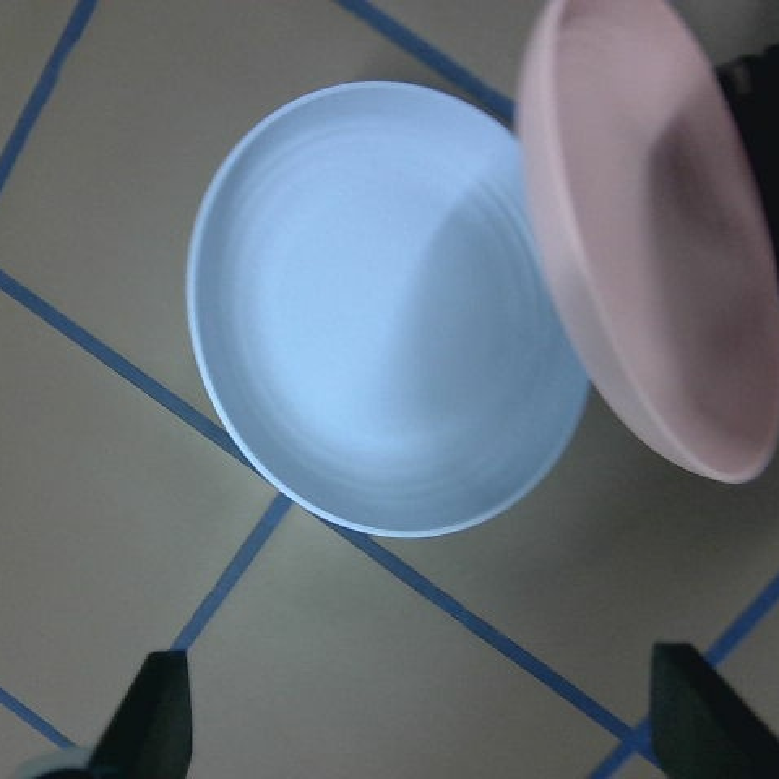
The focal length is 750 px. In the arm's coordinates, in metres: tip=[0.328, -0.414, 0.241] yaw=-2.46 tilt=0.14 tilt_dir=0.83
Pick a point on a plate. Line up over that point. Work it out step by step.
Plate: pixel (390, 365)
Where the gripper would land: (447, 447)
Offset right in the picture ≈ -0.029 m
Offset up in the picture ≈ 0.040 m
Picture right, in the arm's axes = (cos(yaw), sin(yaw)) = (cos(-2.46), sin(-2.46)) = (-0.777, -0.630)
Picture up, in the arm's axes = (-sin(yaw), cos(yaw)) = (0.630, -0.777)
Move = offset right × picture right + offset up × picture up = -0.029 × (-0.777, -0.630) + 0.040 × (0.630, -0.777) = (0.048, -0.013) m
Target = tip + move = (0.328, -0.414) + (0.048, -0.013) = (0.376, -0.427) m
Length of the move = √(0.048² + (-0.013)²) = 0.050 m
Lined up before the move (within 0.02 m)? 0.050 ≥ 0.02, so no
